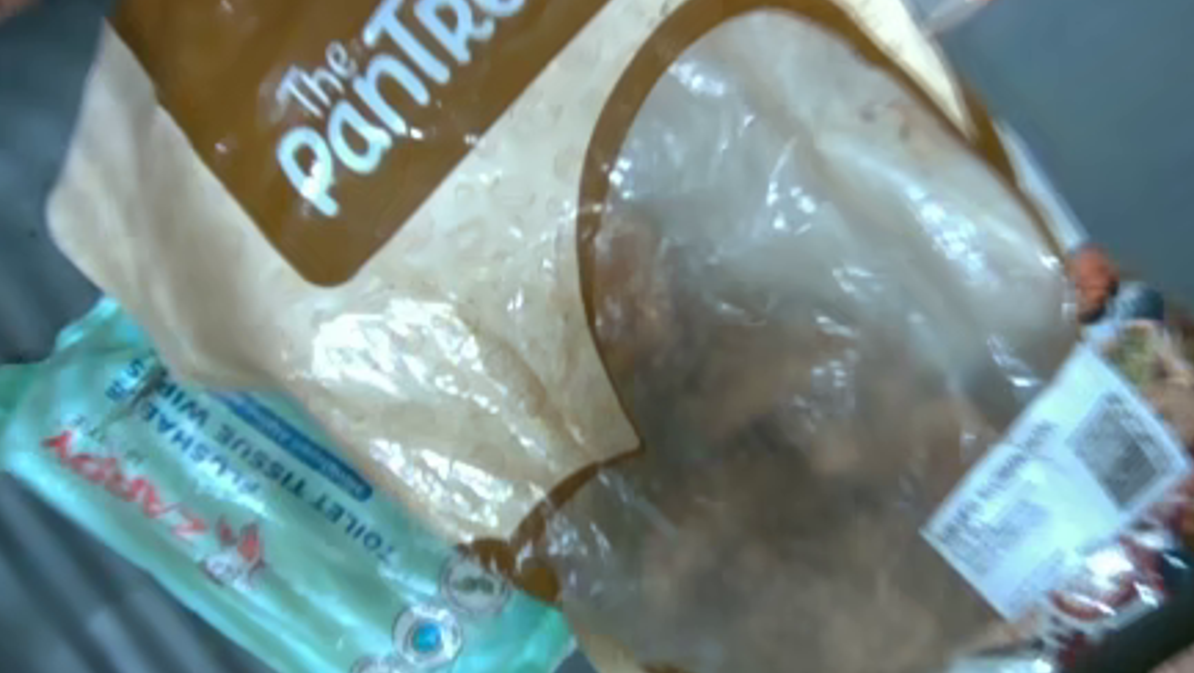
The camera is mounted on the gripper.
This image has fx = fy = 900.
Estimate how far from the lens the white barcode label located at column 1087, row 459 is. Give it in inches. 6.8 in
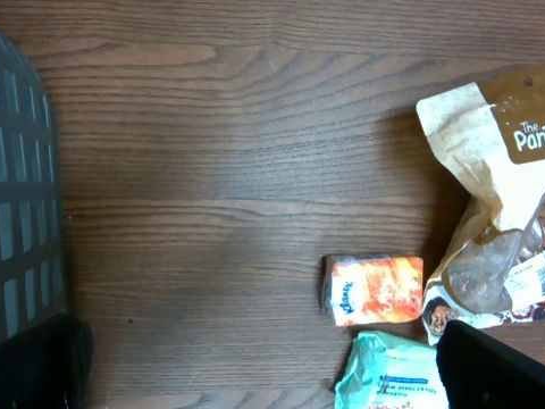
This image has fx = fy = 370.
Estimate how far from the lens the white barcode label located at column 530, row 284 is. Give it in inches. 11.9 in
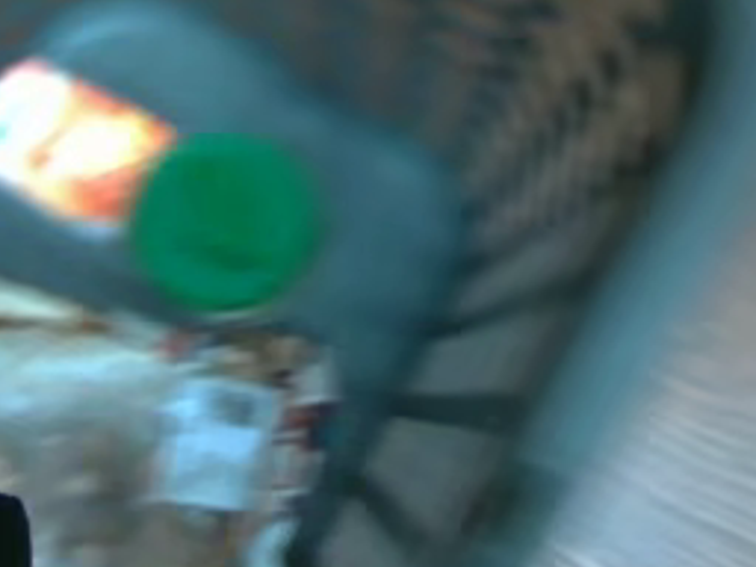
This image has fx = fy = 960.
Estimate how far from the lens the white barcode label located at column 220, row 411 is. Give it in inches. 15.0 in
